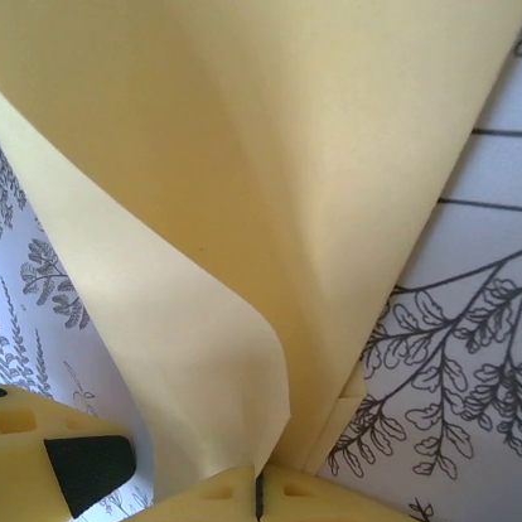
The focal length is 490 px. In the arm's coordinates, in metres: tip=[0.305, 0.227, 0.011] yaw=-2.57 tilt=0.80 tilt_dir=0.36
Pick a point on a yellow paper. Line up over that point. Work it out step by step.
Yellow paper: pixel (272, 144)
Going straight down, the gripper lands at: (267, 484)
Error right in the picture ≈ 0.009 m
Error up in the picture ≈ 0.062 m
Picture right, in the arm's axes = (cos(yaw), sin(yaw)) = (cos(-2.57), sin(-2.57)) = (-0.841, -0.541)
Picture up, in the arm's axes = (-sin(yaw), cos(yaw)) = (0.541, -0.841)
Move = error right * picture right + error up * picture up = 0.009 * (-0.841, -0.541) + 0.062 * (0.541, -0.841) = (0.026, -0.057) m
Goal = tip + move = (0.305, 0.227) + (0.026, -0.057) = (0.331, 0.170) m
Distance to move = sqrt(0.026^2 + (-0.057)^2) = 0.063 m
Lined up already (within 0.02 m)? 0.063 >= 0.02, so no
